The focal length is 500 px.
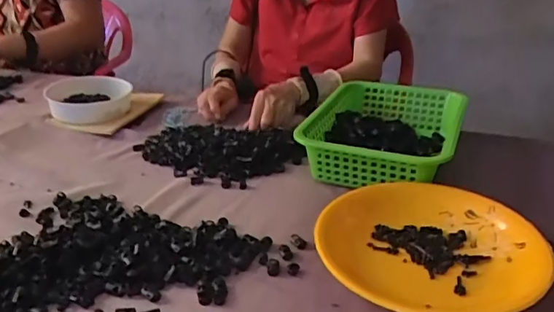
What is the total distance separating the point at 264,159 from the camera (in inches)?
30.96

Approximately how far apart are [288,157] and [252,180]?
0.270ft

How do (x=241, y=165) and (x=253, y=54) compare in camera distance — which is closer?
(x=241, y=165)

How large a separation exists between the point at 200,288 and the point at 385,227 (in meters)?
0.24

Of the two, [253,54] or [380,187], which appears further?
[253,54]

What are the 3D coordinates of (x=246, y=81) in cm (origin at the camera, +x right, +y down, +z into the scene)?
(-6.9, -16.6, 112.0)

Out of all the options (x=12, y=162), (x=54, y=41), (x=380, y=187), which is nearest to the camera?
(x=380, y=187)

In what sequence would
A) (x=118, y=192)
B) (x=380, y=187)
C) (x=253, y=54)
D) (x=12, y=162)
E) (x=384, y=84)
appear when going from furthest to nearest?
(x=253, y=54), (x=384, y=84), (x=12, y=162), (x=118, y=192), (x=380, y=187)

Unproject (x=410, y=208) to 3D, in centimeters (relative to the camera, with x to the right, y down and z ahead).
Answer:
(17.0, 6.7, 64.4)

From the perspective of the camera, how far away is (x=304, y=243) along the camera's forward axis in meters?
0.60

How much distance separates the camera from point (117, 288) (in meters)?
0.54

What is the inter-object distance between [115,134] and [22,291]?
1.444 ft

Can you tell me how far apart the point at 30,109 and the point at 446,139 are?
79.3 centimetres

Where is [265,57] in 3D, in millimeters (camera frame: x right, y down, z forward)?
(-25, -218, 1119)

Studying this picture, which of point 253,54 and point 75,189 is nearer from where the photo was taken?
point 75,189

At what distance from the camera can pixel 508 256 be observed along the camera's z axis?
0.56m

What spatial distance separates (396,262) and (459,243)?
0.282 ft

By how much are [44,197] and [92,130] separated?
0.693 feet

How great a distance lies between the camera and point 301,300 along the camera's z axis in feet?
1.73

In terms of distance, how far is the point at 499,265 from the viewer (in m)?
0.56

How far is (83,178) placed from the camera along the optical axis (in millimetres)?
769

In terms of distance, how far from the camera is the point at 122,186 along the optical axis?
753 millimetres

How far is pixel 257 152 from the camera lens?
78.8 centimetres
